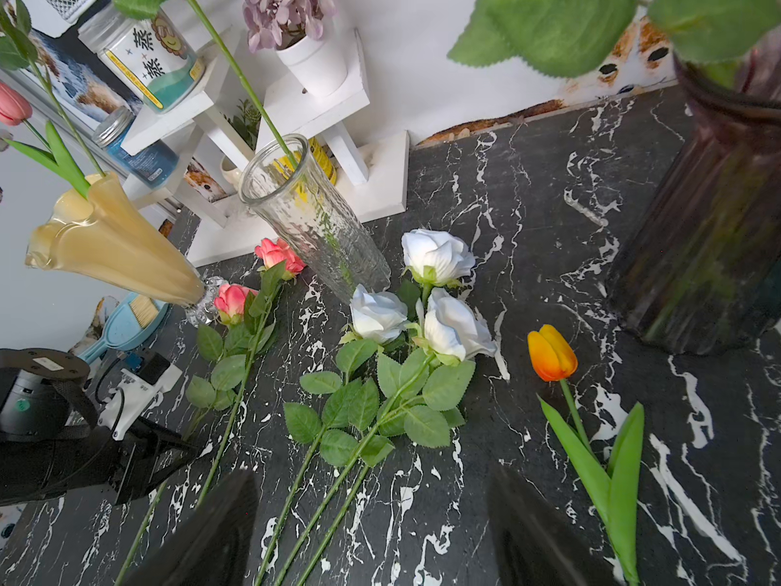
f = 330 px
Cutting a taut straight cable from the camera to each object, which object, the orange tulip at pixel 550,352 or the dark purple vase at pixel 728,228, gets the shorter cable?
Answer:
the dark purple vase
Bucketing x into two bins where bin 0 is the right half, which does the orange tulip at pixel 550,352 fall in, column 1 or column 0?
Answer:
column 0
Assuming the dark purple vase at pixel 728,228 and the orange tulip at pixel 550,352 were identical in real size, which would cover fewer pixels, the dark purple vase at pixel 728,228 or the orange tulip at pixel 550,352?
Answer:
the orange tulip
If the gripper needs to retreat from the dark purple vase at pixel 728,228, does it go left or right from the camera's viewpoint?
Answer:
left
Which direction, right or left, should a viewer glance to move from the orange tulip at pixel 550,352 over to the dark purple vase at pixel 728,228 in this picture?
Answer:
right
